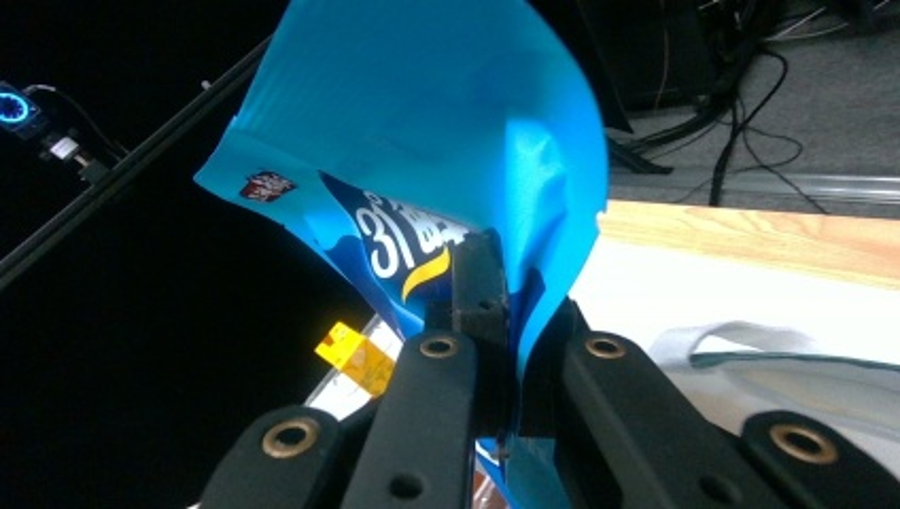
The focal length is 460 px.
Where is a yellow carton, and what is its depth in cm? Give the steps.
Position in the image: (355, 355)
Edges: (344, 377), (372, 339)
Span in pixels = √((372 - 344)² + (377 - 339)²) = 47 px
True span ≈ 4.4 cm
Depth = focal length · true span / span in pixels = 460 · 4.4 / 47 = 43.1 cm
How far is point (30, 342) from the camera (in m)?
0.99
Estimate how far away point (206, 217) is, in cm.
112.4
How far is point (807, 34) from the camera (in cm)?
154.1
